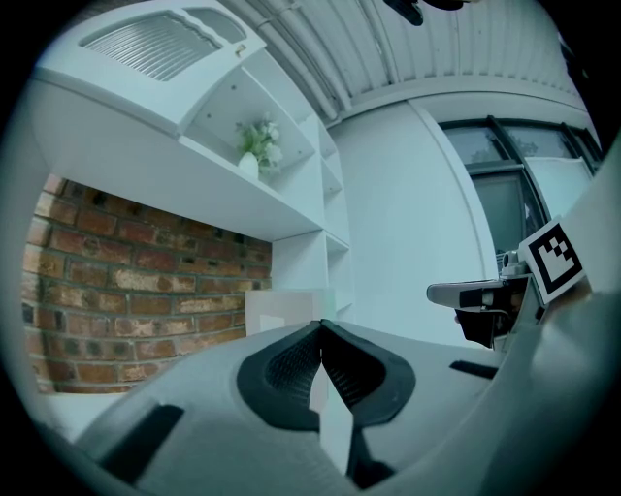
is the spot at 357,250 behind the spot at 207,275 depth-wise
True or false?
true
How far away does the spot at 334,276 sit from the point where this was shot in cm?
~68.6 cm
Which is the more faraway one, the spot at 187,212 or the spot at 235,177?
the spot at 187,212
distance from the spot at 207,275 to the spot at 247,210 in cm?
~25.9 cm
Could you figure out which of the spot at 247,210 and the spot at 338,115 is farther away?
the spot at 338,115
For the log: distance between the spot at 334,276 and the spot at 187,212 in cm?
~60.6 cm
